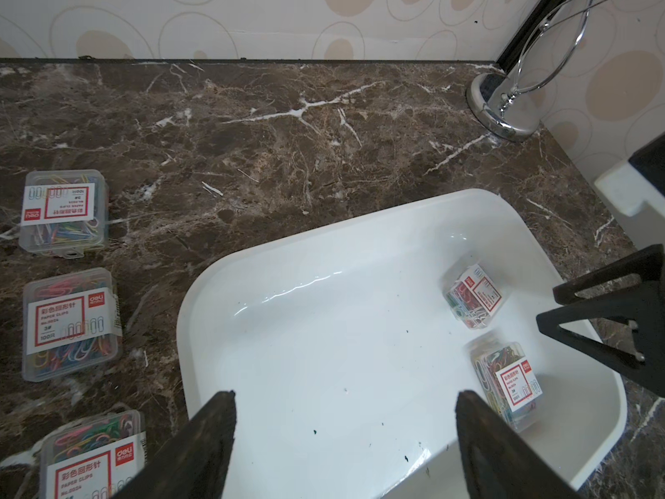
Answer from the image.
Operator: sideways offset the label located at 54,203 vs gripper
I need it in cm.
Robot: left: 24.1 cm
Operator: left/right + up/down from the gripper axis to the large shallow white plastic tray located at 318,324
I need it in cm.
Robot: left: 2.5 cm; down: 9.8 cm
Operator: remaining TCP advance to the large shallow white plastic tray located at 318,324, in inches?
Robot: 5.9 in
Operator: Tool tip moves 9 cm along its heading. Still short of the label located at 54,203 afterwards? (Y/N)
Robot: Y
